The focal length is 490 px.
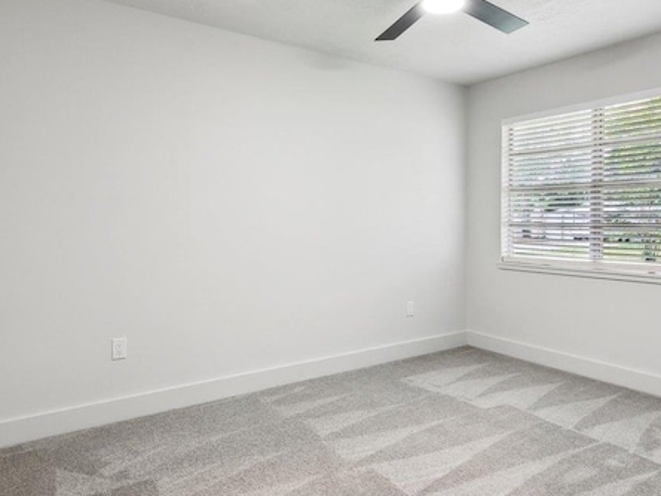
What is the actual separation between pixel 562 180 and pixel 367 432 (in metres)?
2.70

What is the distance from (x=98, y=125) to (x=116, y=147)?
0.16m

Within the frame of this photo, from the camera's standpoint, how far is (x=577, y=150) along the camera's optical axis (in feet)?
13.1

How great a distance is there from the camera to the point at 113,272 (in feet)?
9.77

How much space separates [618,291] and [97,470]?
3.66 metres

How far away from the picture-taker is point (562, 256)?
4153 mm

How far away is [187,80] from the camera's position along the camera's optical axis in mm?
3174

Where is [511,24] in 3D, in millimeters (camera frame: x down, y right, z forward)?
(-1181, 955, 2506)

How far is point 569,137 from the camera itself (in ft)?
13.2

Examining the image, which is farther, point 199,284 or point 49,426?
point 199,284

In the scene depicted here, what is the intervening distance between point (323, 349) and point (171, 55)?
242 cm

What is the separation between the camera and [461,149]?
15.7ft

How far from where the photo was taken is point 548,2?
9.50ft

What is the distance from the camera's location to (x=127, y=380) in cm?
305

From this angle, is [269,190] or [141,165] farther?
[269,190]

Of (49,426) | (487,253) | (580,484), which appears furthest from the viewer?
(487,253)

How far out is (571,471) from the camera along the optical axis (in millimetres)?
2450

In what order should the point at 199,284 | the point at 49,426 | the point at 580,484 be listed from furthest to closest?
1. the point at 199,284
2. the point at 49,426
3. the point at 580,484

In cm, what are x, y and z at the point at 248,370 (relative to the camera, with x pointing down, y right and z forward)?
(87, -59, 353)

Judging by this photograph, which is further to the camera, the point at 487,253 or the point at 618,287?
the point at 487,253

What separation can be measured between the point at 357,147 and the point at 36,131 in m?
2.32

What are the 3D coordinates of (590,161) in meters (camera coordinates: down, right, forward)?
(-0.71, 2.10, 3.90)

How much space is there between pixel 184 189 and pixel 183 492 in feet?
5.87
